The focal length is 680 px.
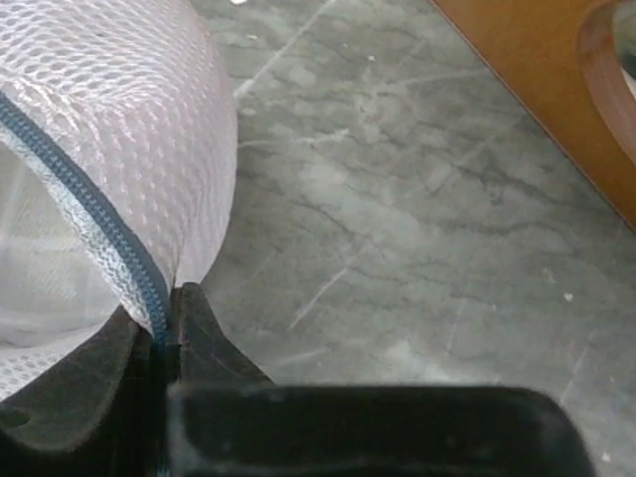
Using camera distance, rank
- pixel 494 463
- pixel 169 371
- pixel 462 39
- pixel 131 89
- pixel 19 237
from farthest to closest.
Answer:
pixel 462 39 > pixel 19 237 > pixel 131 89 > pixel 169 371 > pixel 494 463

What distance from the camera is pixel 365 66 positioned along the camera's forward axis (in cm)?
25.2

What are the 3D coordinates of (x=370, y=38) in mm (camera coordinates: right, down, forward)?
(18, -73, 251)

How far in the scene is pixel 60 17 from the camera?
14.3 centimetres

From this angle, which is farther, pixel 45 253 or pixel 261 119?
pixel 261 119

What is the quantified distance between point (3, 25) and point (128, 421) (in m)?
0.102

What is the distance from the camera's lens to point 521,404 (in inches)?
1.45

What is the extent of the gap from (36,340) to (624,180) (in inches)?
7.87

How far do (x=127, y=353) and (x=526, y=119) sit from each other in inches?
7.60

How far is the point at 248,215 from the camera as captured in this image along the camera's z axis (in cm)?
25.5

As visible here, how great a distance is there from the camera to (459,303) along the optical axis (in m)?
0.254

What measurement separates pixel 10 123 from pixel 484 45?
0.174 metres

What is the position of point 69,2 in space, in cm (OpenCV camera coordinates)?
(-5.7, -5.5, 14.7)

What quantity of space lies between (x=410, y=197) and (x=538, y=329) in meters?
0.063

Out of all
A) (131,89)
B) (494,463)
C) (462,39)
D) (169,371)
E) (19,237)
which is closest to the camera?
(494,463)

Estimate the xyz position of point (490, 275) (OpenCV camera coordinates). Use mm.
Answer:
(59, 13, 253)

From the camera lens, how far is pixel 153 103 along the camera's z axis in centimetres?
14.1

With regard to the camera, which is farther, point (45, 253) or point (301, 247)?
point (301, 247)

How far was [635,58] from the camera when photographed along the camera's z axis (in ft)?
0.752

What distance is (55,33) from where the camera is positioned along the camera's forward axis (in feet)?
0.456

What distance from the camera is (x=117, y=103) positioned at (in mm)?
134

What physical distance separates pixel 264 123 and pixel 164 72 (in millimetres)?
105

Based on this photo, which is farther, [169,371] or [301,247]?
[301,247]
